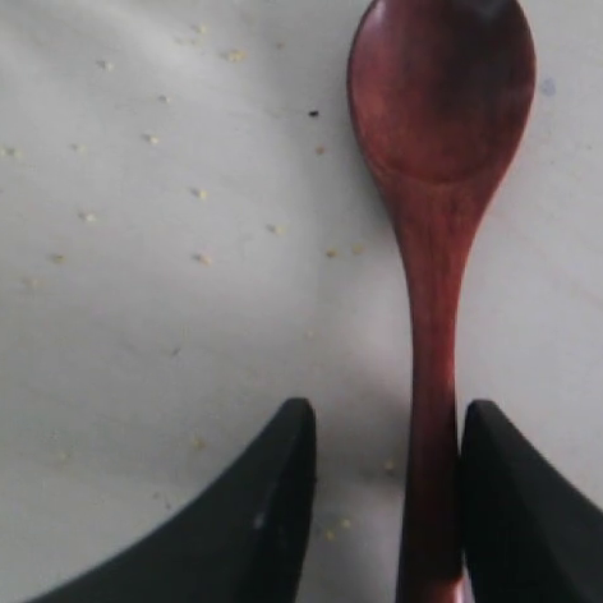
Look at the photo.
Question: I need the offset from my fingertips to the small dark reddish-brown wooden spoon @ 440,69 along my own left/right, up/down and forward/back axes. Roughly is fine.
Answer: Right: 10 mm, up: 67 mm, forward: 30 mm

